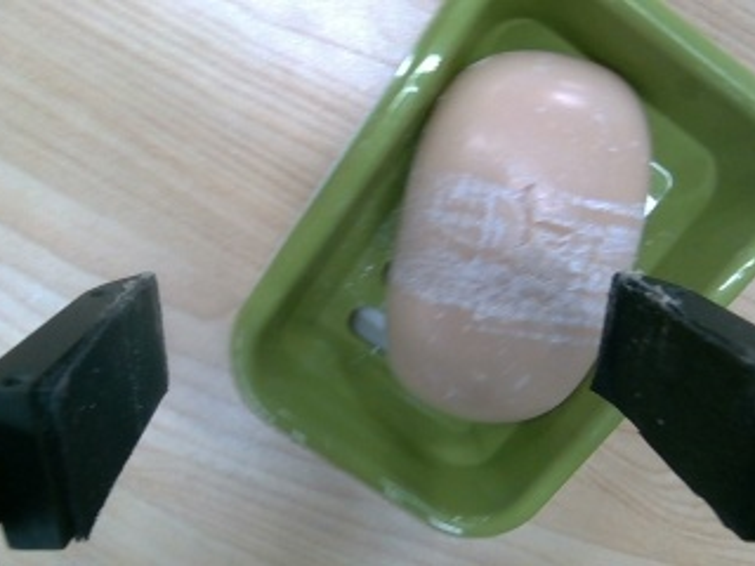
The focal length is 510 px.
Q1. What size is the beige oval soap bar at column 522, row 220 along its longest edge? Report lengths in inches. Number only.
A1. 3.3

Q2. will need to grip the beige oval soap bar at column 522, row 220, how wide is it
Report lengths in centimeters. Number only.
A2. 5.0

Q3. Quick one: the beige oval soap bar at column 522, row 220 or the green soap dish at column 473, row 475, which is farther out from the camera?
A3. green soap dish

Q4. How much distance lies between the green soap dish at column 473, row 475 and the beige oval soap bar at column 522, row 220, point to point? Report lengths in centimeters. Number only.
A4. 7.1

